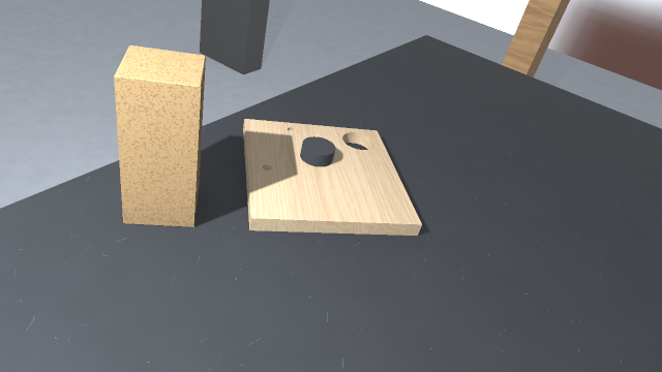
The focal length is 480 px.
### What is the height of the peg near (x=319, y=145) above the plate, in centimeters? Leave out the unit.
1.9

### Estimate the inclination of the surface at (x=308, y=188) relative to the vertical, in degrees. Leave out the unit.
90

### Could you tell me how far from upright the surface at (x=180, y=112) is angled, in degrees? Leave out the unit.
0

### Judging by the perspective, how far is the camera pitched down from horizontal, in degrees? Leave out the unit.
35

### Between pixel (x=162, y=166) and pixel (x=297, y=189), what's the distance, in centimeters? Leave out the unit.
16.5

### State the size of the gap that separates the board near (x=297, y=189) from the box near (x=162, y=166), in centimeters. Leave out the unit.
5.6

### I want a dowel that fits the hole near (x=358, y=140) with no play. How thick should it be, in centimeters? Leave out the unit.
4.7

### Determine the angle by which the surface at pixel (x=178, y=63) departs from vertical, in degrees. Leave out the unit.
90

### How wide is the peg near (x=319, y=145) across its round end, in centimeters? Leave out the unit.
4.4

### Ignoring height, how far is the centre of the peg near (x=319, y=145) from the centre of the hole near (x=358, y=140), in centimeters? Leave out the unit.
8.7

